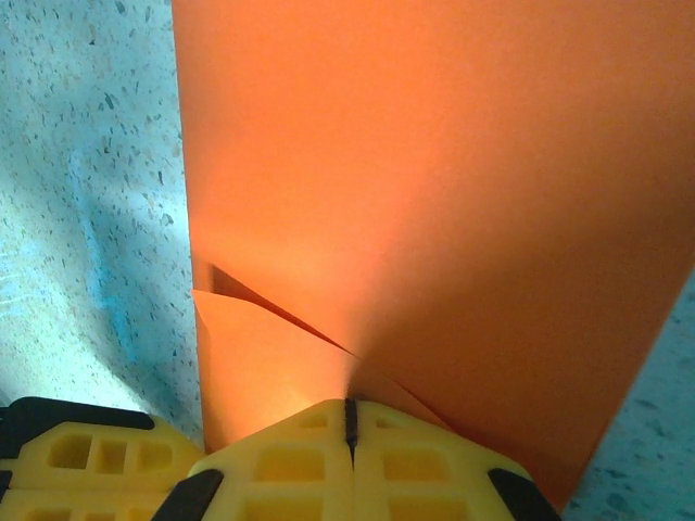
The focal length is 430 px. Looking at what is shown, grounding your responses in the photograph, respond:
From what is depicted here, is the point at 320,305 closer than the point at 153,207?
Yes

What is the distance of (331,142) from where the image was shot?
0.252ft

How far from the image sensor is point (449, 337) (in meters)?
0.073

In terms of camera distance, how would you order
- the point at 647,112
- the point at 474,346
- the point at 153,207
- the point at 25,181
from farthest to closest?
the point at 25,181, the point at 153,207, the point at 474,346, the point at 647,112

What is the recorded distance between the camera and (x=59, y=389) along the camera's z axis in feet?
0.837

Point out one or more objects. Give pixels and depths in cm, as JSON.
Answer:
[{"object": "paper", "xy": [434, 163], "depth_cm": 6.6}]

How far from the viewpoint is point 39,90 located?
0.491ft

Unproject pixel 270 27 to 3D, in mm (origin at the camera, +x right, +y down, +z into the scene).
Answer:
(-14, -44, 78)

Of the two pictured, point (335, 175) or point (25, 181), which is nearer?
point (335, 175)

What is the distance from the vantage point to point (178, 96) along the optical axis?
0.331 feet

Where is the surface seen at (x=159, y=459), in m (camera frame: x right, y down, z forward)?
(-0.061, 0.062, 0.135)

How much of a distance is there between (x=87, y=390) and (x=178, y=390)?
0.105 metres

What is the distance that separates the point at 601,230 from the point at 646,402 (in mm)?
24

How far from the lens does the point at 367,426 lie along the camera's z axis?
0.076 meters

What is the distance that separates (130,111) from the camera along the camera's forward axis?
0.116 m

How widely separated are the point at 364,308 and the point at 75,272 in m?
0.154

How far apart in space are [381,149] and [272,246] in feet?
0.121

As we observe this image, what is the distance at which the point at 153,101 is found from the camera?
4.26 inches
